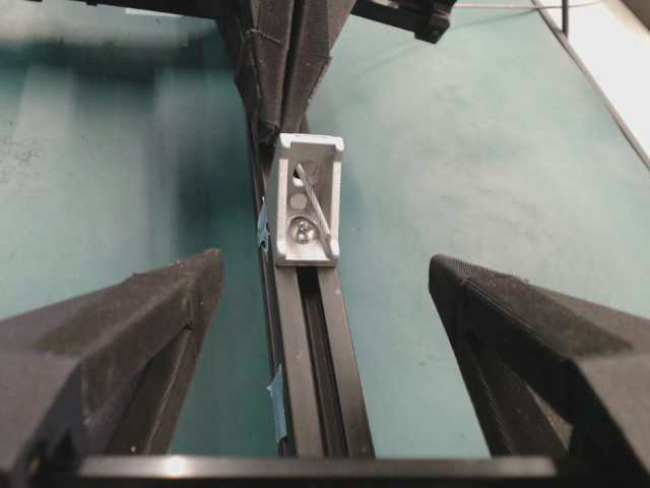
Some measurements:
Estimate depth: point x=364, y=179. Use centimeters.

roughly 27.8 centimetres

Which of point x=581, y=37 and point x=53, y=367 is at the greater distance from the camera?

point x=581, y=37

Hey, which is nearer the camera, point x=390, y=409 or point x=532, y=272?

point x=390, y=409

